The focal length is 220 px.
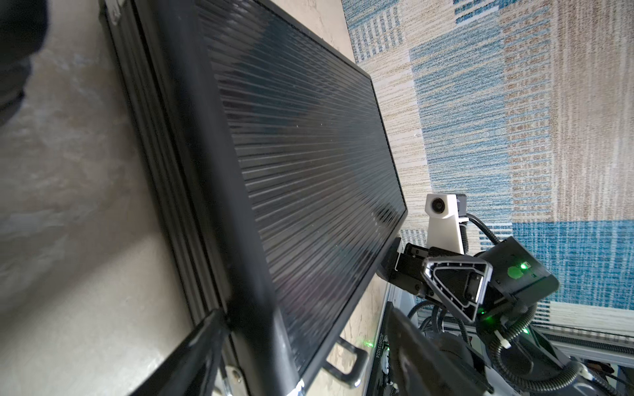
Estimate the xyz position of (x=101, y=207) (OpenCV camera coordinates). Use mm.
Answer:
(-101, 7, 109)

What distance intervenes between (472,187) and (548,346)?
298 millimetres

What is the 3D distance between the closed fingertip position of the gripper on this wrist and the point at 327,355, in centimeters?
3.5

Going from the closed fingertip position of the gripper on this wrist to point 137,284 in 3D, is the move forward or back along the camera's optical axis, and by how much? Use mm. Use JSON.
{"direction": "forward", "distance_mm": 22}

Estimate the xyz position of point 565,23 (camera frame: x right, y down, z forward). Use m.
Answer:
(0.407, -0.247, 0.348)

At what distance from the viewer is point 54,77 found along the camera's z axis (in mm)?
98

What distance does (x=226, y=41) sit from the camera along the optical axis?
0.11 metres

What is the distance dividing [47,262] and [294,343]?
10.9 cm

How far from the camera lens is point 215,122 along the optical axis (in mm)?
87

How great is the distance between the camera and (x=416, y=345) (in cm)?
7.6

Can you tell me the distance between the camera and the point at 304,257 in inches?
4.68

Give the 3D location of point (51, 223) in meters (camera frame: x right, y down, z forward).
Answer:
(-0.109, 0.013, 0.095)

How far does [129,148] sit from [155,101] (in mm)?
46

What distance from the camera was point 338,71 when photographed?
0.712 ft

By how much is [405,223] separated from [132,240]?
62.8cm

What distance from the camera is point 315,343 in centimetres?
10.8

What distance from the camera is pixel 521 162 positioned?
441mm

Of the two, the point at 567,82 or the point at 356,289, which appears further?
the point at 567,82

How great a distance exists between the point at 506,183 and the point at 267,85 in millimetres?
560

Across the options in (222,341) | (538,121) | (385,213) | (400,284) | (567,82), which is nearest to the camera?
(222,341)

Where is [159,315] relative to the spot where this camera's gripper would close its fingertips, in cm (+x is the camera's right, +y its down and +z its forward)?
(-8.3, 1.5, 3.0)

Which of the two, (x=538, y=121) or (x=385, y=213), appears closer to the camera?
(x=385, y=213)

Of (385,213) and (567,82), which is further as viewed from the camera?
(567,82)

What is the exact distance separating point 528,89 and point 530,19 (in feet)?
0.34

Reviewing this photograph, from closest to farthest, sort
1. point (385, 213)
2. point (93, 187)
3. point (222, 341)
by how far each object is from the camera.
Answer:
point (222, 341)
point (93, 187)
point (385, 213)

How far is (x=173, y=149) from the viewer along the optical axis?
8.9 cm

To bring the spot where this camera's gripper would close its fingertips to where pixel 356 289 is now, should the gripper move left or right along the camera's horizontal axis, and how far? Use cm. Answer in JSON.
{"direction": "right", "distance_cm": 3.4}
